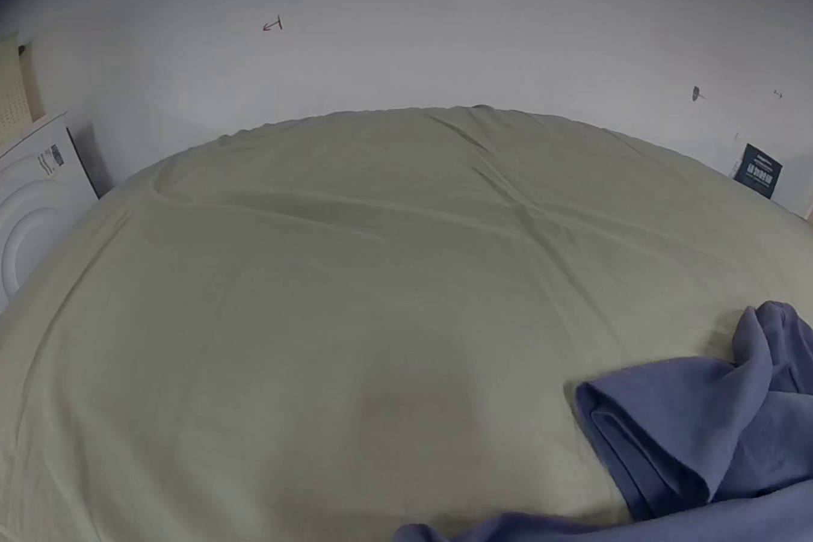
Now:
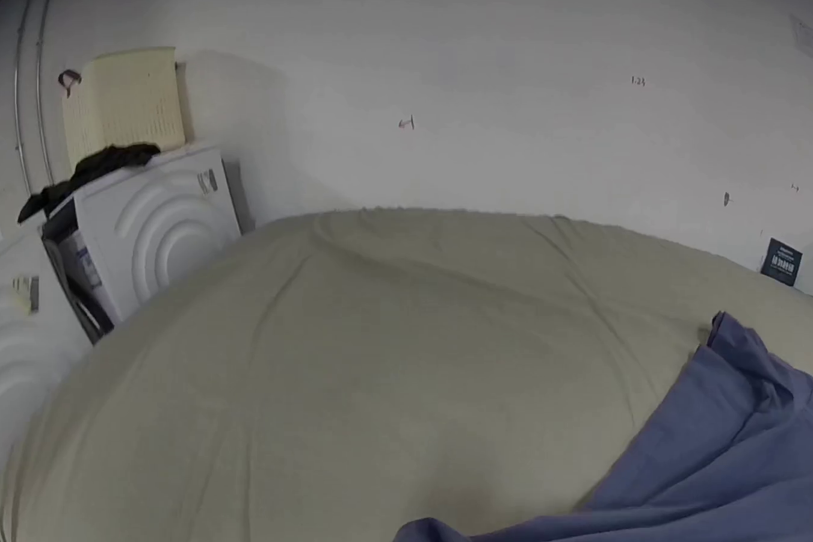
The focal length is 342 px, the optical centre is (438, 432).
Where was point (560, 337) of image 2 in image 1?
[446, 301]
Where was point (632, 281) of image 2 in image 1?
[586, 179]
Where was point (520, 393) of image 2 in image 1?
[330, 494]
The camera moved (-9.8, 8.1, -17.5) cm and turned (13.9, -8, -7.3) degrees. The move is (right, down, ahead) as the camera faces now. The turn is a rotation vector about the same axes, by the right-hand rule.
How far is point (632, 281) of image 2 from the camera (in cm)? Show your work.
Same point in image 1: (586, 179)
Lens distortion: too large to triangulate
Depth by eye: about 46.5 cm
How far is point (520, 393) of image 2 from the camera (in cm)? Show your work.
Same point in image 1: (330, 494)
Lens distortion: small
With the camera's turn undone = (330, 494) rotated by (-13.9, 8, 7.3) degrees = (362, 569)
Parallax in y = 569 - 393 = 176 px
Pixels from centre = 569 - 432 = 137 px
Depth = (focal length * move down - pixels from centre * move ahead) / parallax = (342 * 8.1 - 137 * (-17.5)) / 176 = (2770.2 - (-2397.5)) / 176 = 5167.7 / 176 = 29.4 cm
